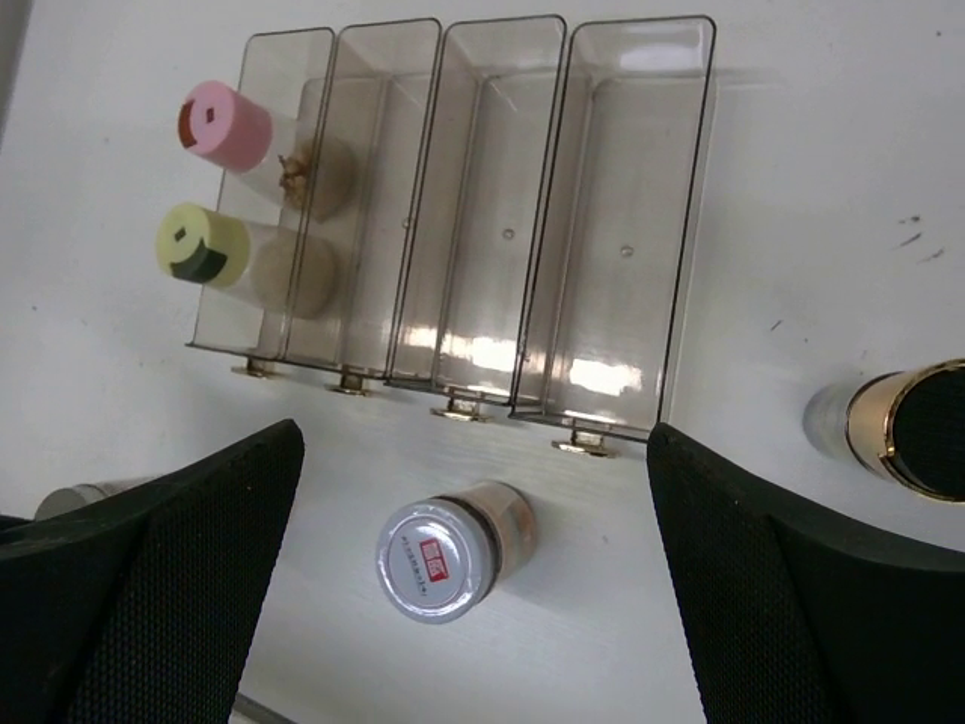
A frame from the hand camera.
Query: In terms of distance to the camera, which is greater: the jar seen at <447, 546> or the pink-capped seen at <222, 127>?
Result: pink-capped
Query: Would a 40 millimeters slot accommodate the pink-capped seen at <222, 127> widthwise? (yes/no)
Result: No.
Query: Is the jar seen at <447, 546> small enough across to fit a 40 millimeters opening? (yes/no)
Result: No.
